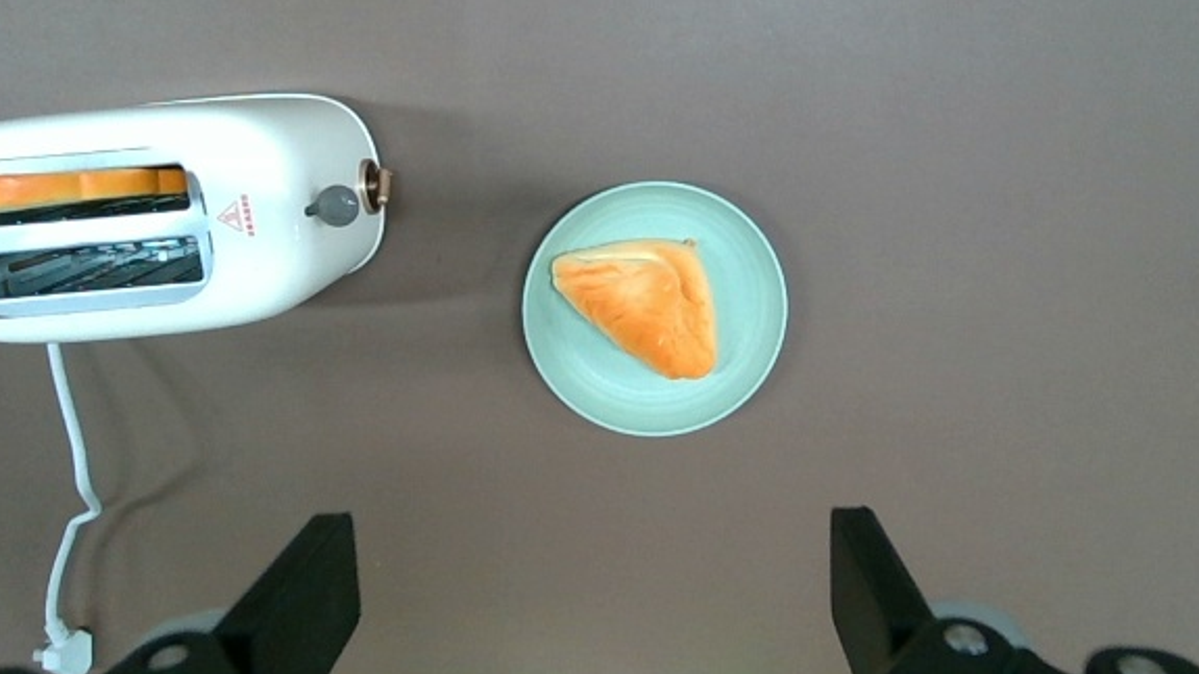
Question: For moving the toaster to the green plate at <603, 382>, state the direction in the image: up or down.
Answer: down

Question: The toaster is the target. Which way does the green plate at <603, 382> have to move in the image to reach it, right or left?
Answer: left

Question: Does the green plate at <603, 382> exceed the width that fits between gripper fingers opened to 40 cm?
Answer: No

